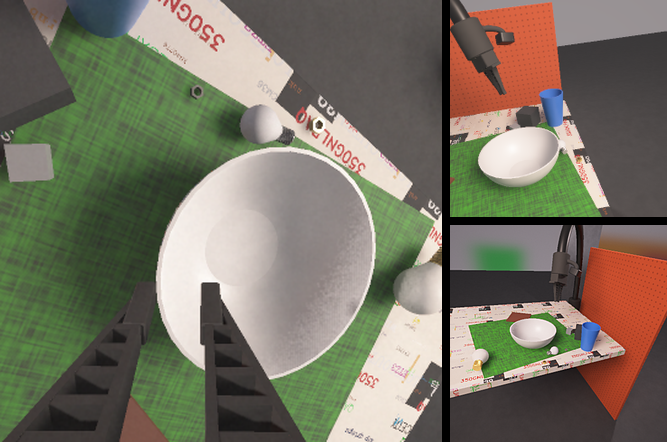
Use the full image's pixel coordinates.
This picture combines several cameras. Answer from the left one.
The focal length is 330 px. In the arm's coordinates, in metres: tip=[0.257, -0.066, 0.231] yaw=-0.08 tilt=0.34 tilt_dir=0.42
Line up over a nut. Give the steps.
Nut: pixel (200, 89)
Spot straight below the gripper: (134, 214)
Offset right in the picture ≈ 0.056 m
Offset up in the picture ≈ 0.102 m
Picture right, in the arm's axes = (cos(yaw), sin(yaw)) = (cos(-0.08), sin(-0.08)) = (0.997, -0.080)
Picture up, in the arm's axes = (-sin(yaw), cos(yaw)) = (0.080, 0.997)
Move = offset right · picture right + offset up · picture up = 0.056 · (0.997, -0.080) + 0.102 · (0.080, 0.997) = (0.064, 0.097) m
New position = tip + move = (0.257, -0.066) + (0.064, 0.097) = (0.321, 0.031) m
Distance to move = √(0.064² + 0.097²) = 0.116 m
Lined up before the move (within 0.02 m)? 0.116 ≥ 0.02, so no
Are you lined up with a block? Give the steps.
Block: pixel (28, 162)
Spot straight below the gripper: (134, 214)
Offset right in the picture ≈ -0.071 m
Offset up in the picture ≈ 0.042 m
Picture right, in the arm's axes = (cos(yaw), sin(yaw)) = (cos(-0.08), sin(-0.08)) = (0.997, -0.080)
Picture up, in the arm's axes = (-sin(yaw), cos(yaw)) = (0.080, 0.997)
Move = offset right · picture right + offset up · picture up = -0.071 · (0.997, -0.080) + 0.042 · (0.080, 0.997) = (-0.067, 0.048) m
New position = tip + move = (0.257, -0.066) + (-0.067, 0.048) = (0.190, -0.018) m
Distance to move = √((-0.067)² + 0.048²) = 0.082 m
Lined up (within 0.02 m)? 0.082 ≥ 0.02, so no
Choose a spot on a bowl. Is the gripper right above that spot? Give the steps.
Bowl: pixel (269, 255)
Spot straight below the gripper: (134, 214)
Offset right in the picture ≈ 0.127 m
Offset up in the picture ≈ -0.045 m
Picture right, in the arm's axes = (cos(yaw), sin(yaw)) = (cos(-0.08), sin(-0.08)) = (0.997, -0.080)
Picture up, in the arm's axes = (-sin(yaw), cos(yaw)) = (0.080, 0.997)
Move = offset right · picture right + offset up · picture up = 0.127 · (0.997, -0.080) + (-0.045) · (0.080, 0.997) = (0.123, -0.055) m
New position = tip + move = (0.257, -0.066) + (0.123, -0.055) = (0.380, -0.121) m
Distance to move = √(0.123² + (-0.055)²) = 0.135 m
Lined up (within 0.02 m)? 0.135 ≥ 0.02, so no
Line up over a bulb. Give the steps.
Bulb: pixel (264, 126)
Spot straight below the gripper: (134, 214)
Offset right in the picture ≈ 0.102 m
Offset up in the picture ≈ 0.072 m
Picture right, in the arm's axes = (cos(yaw), sin(yaw)) = (cos(-0.08), sin(-0.08)) = (0.997, -0.080)
Picture up, in the arm's axes = (-sin(yaw), cos(yaw)) = (0.080, 0.997)
Move = offset right · picture right + offset up · picture up = 0.102 · (0.997, -0.080) + 0.072 · (0.080, 0.997) = (0.107, 0.064) m
New position = tip + move = (0.257, -0.066) + (0.107, 0.064) = (0.364, -0.002) m
Distance to move = √(0.107² + 0.064²) = 0.125 m
Lined up before the move (within 0.02 m)? 0.125 ≥ 0.02, so no
